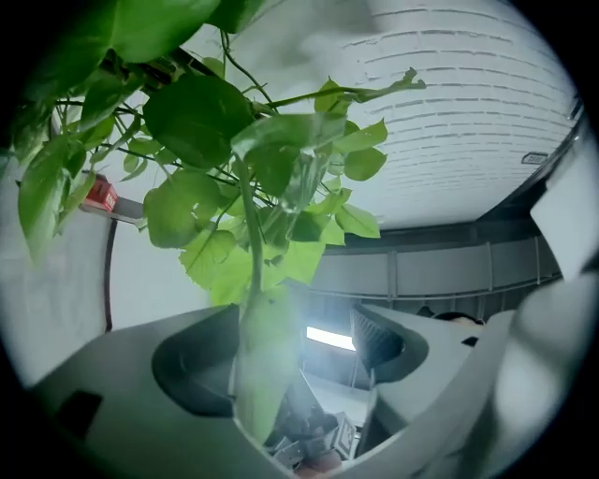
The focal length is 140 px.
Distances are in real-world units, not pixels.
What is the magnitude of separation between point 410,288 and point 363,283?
1.930 ft

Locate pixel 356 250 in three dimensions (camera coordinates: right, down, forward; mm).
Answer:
(879, 191, 2063)

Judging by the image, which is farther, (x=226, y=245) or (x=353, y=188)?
(x=353, y=188)

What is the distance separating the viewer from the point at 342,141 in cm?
19.7

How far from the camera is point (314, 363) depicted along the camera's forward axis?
206.5cm

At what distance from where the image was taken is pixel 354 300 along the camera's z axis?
6.633 ft

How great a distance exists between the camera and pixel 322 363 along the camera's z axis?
1992 mm

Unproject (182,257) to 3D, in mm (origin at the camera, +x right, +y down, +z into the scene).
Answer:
(-292, 50, 296)

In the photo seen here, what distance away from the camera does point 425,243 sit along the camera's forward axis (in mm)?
1627

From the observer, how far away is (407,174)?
2.392ft

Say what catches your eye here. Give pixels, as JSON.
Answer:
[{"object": "blurred leaf", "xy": [263, 366]}]

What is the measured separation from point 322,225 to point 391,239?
84.42 inches

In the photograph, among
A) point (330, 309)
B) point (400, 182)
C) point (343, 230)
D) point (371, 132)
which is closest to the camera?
point (371, 132)

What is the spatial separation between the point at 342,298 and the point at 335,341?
2.153ft

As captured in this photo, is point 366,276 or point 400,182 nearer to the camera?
point 400,182

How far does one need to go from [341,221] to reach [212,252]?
14.98 inches

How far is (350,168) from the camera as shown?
360 mm

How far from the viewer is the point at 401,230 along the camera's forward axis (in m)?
1.842
